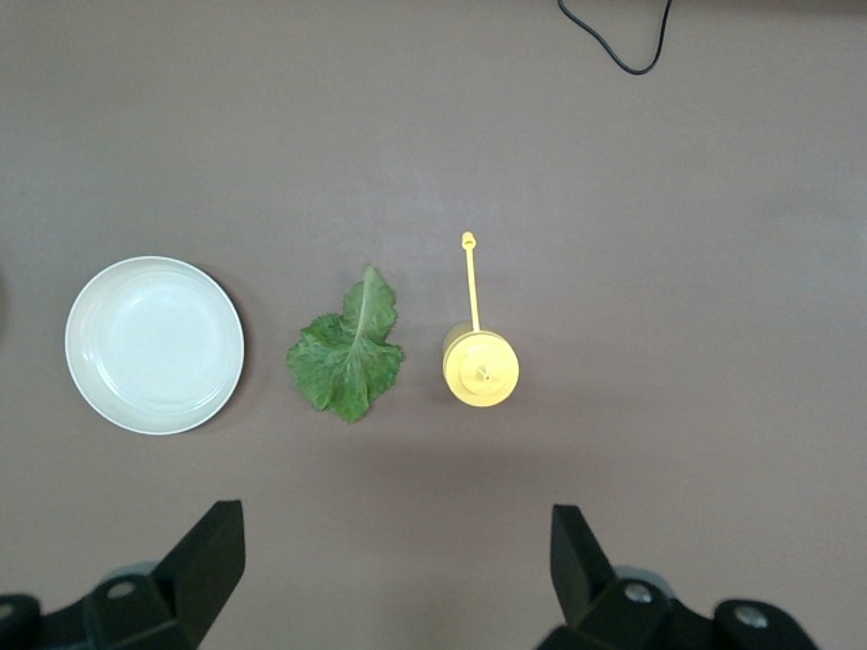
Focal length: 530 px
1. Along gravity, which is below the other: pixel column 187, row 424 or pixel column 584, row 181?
pixel column 584, row 181
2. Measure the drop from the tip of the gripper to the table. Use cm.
~43.6 cm
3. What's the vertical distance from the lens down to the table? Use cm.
~59.5 cm
